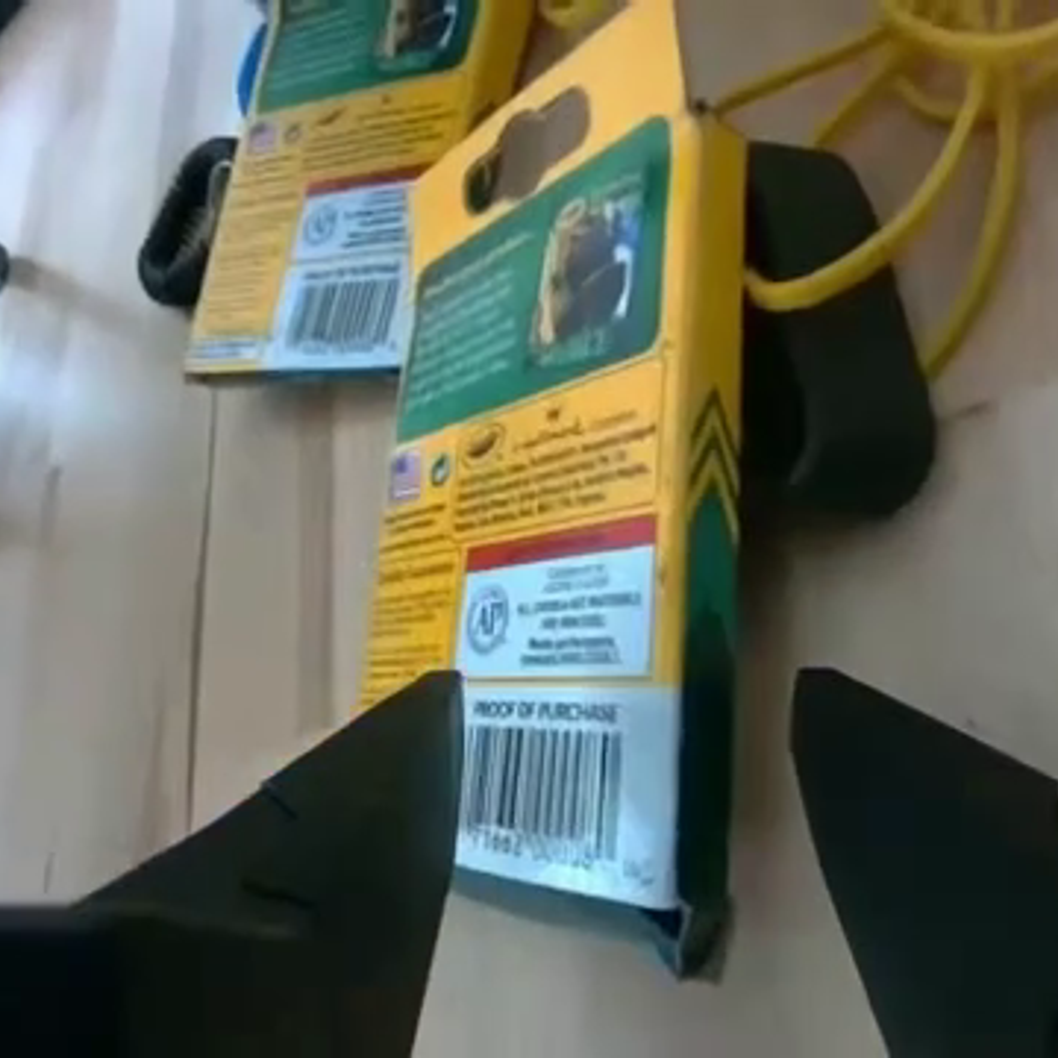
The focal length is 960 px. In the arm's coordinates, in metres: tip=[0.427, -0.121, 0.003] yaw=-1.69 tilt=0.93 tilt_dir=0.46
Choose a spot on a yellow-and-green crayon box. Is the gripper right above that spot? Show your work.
Yellow-and-green crayon box: pixel (553, 442)
Spot straight below the gripper: (633, 706)
Gap right in the image ~ -0.009 m
Gap up in the image ~ 0.036 m
Image right, in the arm's axes = (cos(yaw), sin(yaw)) = (cos(-1.69), sin(-1.69)) = (-0.119, -0.993)
Image up, in the arm's axes = (-sin(yaw), cos(yaw)) = (0.993, -0.119)
Move = gap right * image right + gap up * image up = -0.009 * (-0.119, -0.993) + 0.036 * (0.993, -0.119) = (0.037, 0.005) m
Goal = tip + move = (0.427, -0.121) + (0.037, 0.005) = (0.464, -0.116) m
Length of the move = sqrt(0.037**2 + 0.005**2) = 0.037 m
Lined up (within 0.02 m)? 0.037 >= 0.02, so no
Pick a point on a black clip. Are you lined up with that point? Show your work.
Black clip: pixel (847, 351)
Spot straight below the gripper: (633, 706)
Gap right in the image ~ 0.028 m
Gap up in the image ~ 0.040 m
Image right, in the arm's axes = (cos(yaw), sin(yaw)) = (cos(-1.69), sin(-1.69)) = (-0.119, -0.993)
Image up, in the arm's axes = (-sin(yaw), cos(yaw)) = (0.993, -0.119)
Move = gap right * image right + gap up * image up = 0.028 * (-0.119, -0.993) + 0.040 * (0.993, -0.119) = (0.036, -0.033) m
Goal = tip + move = (0.427, -0.121) + (0.036, -0.033) = (0.463, -0.154) m
Length of the move = sqrt(0.036**2 + (-0.033)**2) = 0.049 m
Lined up (within 0.02 m)? 0.049 >= 0.02, so no
